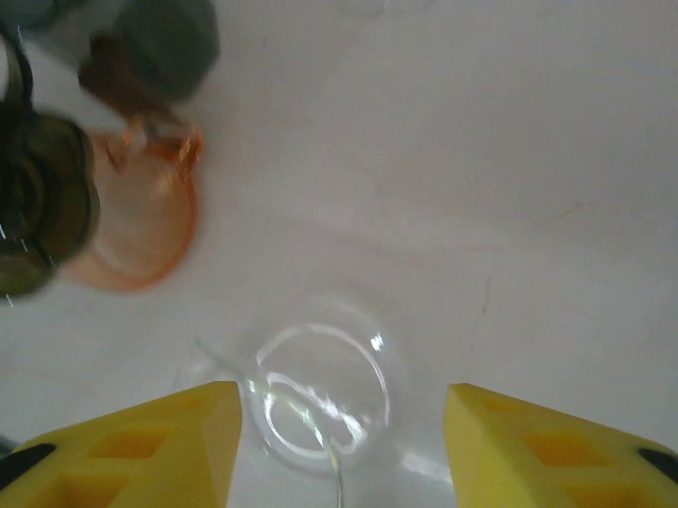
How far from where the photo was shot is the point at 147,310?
0.280 meters

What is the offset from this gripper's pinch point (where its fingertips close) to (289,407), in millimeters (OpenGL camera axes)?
(-31, -62, -164)

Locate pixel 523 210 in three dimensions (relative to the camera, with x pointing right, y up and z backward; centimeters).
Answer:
(10.5, 2.5, -23.3)

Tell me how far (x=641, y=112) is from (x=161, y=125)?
9.99 inches

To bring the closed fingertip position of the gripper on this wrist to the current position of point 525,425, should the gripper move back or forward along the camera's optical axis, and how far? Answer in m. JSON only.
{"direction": "back", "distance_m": 0.024}

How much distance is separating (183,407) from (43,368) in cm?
29.0

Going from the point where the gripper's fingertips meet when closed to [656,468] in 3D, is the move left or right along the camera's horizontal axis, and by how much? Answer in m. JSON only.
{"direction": "right", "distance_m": 0.044}

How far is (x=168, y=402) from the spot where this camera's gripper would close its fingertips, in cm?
3.7

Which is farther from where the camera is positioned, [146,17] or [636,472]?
[146,17]

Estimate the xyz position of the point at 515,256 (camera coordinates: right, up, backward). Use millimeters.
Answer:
(100, -1, -234)

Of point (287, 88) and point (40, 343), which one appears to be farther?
point (40, 343)

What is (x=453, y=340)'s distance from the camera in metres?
0.239

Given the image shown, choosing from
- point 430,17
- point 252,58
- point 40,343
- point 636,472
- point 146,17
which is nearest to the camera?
point 636,472

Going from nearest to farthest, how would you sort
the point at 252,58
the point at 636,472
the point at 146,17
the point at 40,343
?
1. the point at 636,472
2. the point at 146,17
3. the point at 252,58
4. the point at 40,343

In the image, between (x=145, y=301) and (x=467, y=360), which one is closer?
(x=467, y=360)

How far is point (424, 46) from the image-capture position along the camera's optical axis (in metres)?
0.248

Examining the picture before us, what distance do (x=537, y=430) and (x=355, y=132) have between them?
0.699 ft

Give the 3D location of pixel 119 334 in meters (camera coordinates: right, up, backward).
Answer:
(-0.150, -0.056, -0.284)

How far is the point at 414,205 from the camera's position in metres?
0.246

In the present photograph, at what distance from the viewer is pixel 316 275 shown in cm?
25.7

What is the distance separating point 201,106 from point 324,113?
0.085 m

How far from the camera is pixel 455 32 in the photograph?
24.4 centimetres

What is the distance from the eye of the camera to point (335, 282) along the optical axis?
25.4 centimetres

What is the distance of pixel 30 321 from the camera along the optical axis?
0.300 meters

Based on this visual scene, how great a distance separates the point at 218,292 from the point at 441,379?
5.82 inches

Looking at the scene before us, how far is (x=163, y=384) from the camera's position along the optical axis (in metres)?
0.276

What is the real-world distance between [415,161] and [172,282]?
0.175 m
